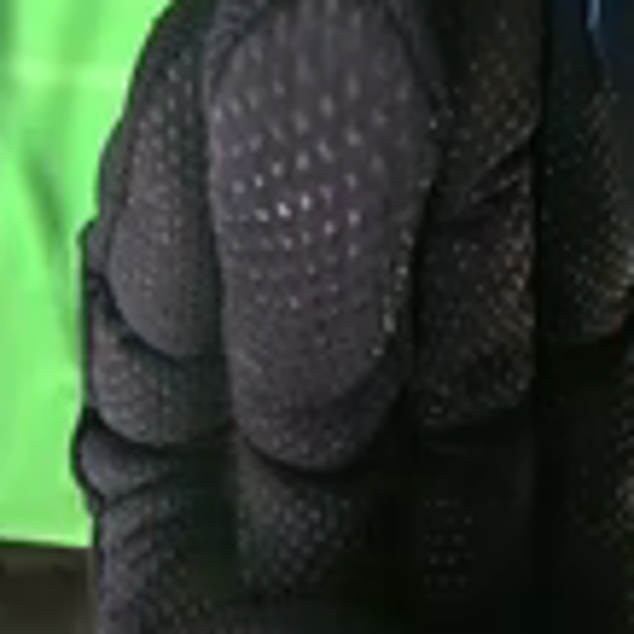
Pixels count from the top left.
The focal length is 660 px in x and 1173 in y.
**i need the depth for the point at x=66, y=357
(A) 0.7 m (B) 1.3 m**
B

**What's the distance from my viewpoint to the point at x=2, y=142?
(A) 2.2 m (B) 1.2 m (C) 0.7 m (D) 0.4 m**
B

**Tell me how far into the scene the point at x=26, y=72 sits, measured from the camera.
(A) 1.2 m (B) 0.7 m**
A

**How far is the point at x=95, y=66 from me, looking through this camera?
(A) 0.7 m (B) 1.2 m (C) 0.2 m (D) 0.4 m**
B

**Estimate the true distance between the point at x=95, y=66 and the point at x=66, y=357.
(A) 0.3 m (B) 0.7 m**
A

